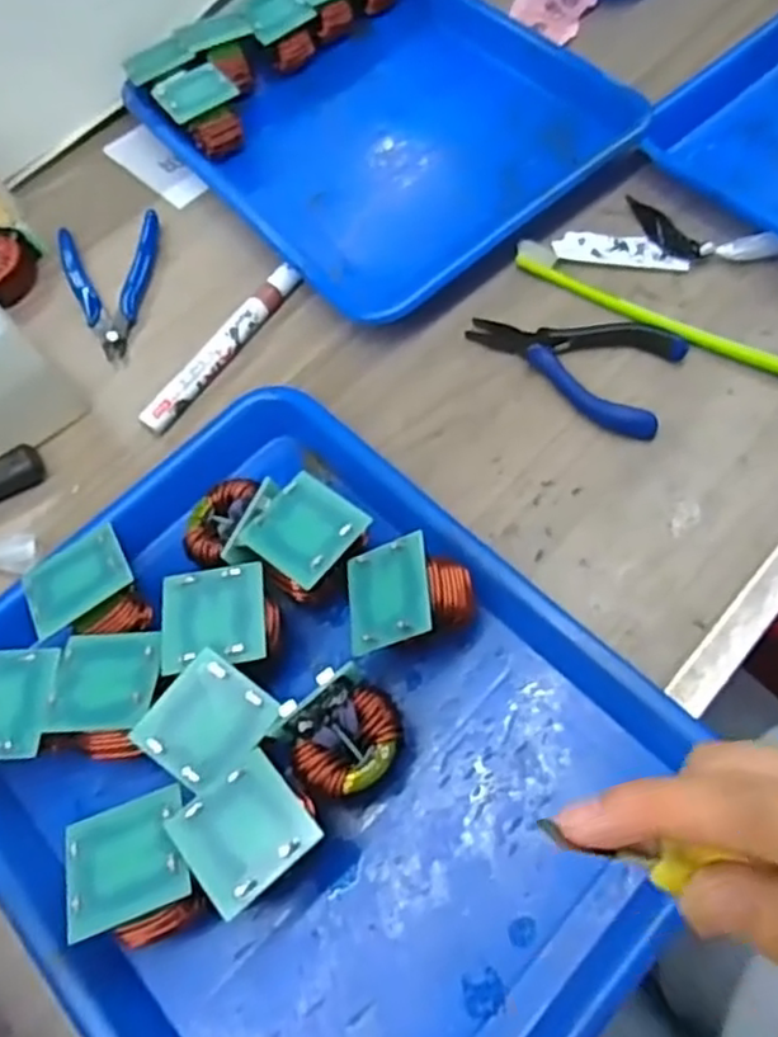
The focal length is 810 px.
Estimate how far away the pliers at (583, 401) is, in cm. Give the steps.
Edge pixels: (465, 332), (688, 350)
Actual span parallel to the image plane ≈ 12.8 cm
Span in pixels = √((688 − 465)² + (350 − 332)²) = 224 px
Distance from the camera = focal length × actual span ÷ span in pixels = 810 × 12.8 ÷ 224 = 46.3 cm
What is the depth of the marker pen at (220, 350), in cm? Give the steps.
Edge pixels: (294, 270), (147, 428)
Actual span parallel to the image plane ≈ 13.0 cm
Span in pixels = √((294 − 147)² + (428 − 270)²) = 216 px
Distance from the camera = focal length × actual span ÷ span in pixels = 810 × 13.0 ÷ 216 = 48.8 cm
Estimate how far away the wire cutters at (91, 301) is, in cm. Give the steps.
Edge pixels: (153, 209), (114, 362)
Actual span parallel to the image plane ≈ 10.2 cm
Span in pixels = √((153 − 114)² + (362 − 209)²) = 158 px
Distance from the camera = focal length × actual span ÷ span in pixels = 810 × 10.2 ÷ 158 = 52.3 cm
